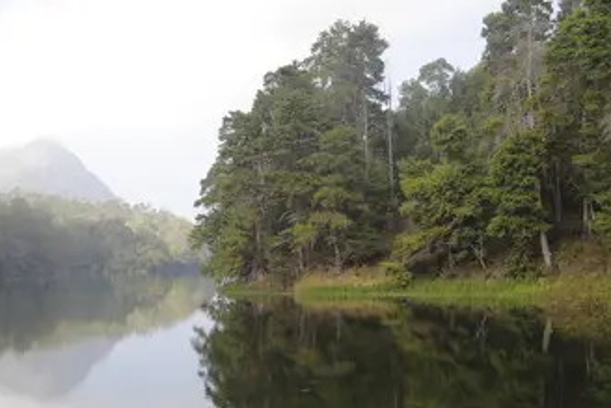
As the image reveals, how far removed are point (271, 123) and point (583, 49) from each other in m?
15.7

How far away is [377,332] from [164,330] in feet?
28.4

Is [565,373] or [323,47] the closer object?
[565,373]

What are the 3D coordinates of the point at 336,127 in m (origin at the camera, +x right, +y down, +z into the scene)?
(1.32, -3.41, 31.47)

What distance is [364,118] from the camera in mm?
36669

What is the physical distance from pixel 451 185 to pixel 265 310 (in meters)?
8.64

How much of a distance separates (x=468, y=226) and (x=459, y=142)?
3.38 m

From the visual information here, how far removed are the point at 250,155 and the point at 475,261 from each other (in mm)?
12149

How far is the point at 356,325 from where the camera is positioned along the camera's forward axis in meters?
18.9

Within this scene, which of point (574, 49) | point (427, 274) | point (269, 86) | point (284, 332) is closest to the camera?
point (284, 332)

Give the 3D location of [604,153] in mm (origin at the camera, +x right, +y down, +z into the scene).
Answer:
(9574, -1547, 23380)

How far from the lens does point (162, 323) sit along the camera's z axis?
2520cm

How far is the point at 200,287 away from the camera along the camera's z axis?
54.1 m

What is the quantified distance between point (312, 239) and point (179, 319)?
25.1 feet

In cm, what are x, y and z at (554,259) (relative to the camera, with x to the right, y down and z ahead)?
(878, 205, 2518)

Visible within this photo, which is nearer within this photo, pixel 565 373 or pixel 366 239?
pixel 565 373

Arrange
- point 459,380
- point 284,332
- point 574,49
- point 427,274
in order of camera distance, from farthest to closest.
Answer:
1. point 427,274
2. point 574,49
3. point 284,332
4. point 459,380

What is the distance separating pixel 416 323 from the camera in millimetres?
18705

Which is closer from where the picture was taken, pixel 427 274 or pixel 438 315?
pixel 438 315

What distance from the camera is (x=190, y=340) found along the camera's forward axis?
763 inches

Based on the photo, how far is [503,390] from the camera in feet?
33.2

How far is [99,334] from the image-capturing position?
70.4 feet

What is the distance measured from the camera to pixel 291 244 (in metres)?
32.1
